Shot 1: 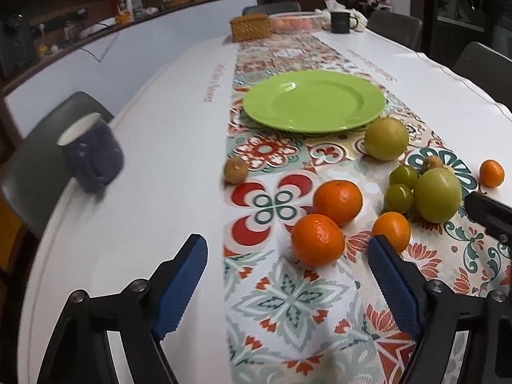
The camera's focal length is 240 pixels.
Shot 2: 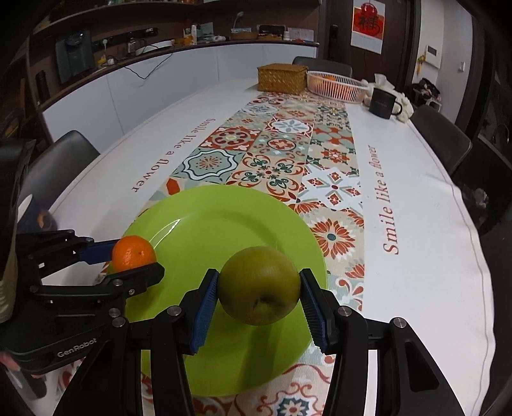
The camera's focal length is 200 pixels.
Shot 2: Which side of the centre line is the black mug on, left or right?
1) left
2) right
2
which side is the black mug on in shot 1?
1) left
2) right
1
